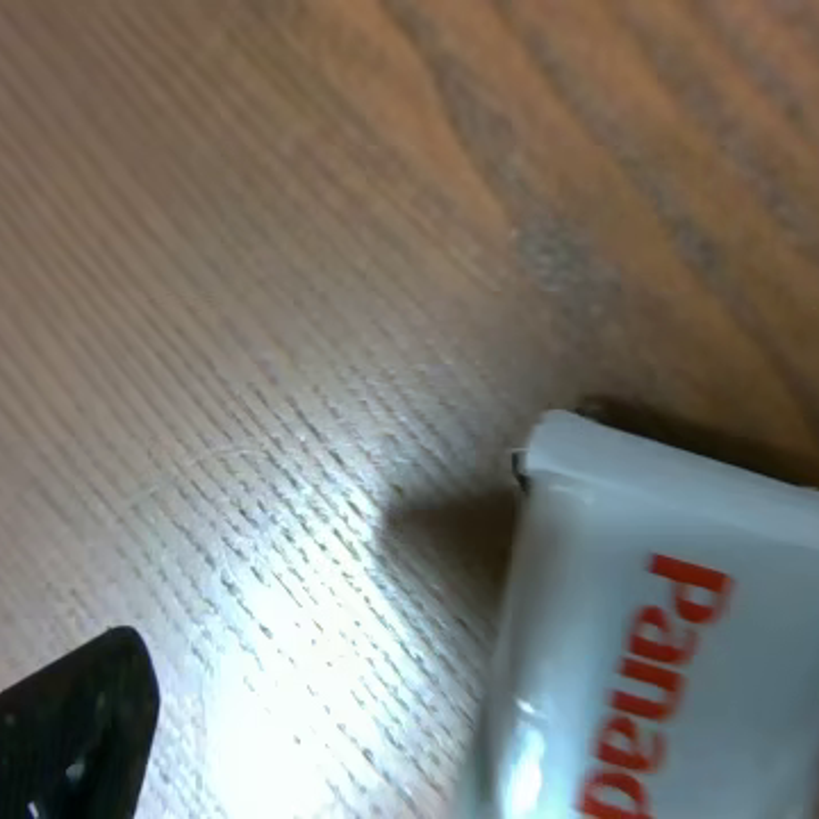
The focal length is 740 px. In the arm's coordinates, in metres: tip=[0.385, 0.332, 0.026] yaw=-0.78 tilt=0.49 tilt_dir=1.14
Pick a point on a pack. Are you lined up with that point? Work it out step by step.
Pack: pixel (697, 626)
Where the gripper would land: (509, 666)
Gap right in the image ≈ 0.024 m
Gap up in the image ≈ 0.007 m
Image right, in the arm's axes = (cos(yaw), sin(yaw)) = (cos(-0.78), sin(-0.78)) = (0.711, -0.703)
Image up, in the arm's axes = (-sin(yaw), cos(yaw)) = (0.703, 0.711)
Move = gap right × image right + gap up × image up = 0.024 × (0.711, -0.703) + 0.007 × (0.703, 0.711) = (0.022, -0.012) m
Target = tip + move = (0.385, 0.332) + (0.022, -0.012) = (0.407, 0.320) m
Distance to move = √(0.022² + (-0.012)²) = 0.025 m
Lined up (within 0.02 m)? 0.025 ≥ 0.02, so no
